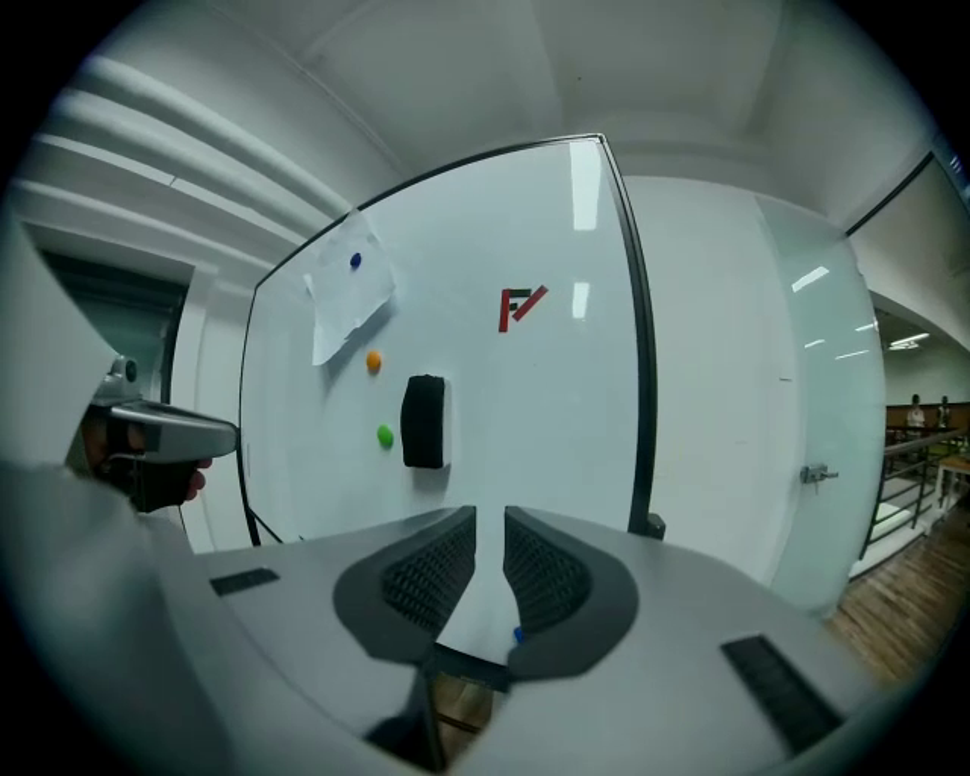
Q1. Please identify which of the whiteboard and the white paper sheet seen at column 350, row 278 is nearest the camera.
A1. the whiteboard

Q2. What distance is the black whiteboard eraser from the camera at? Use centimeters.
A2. 26 cm

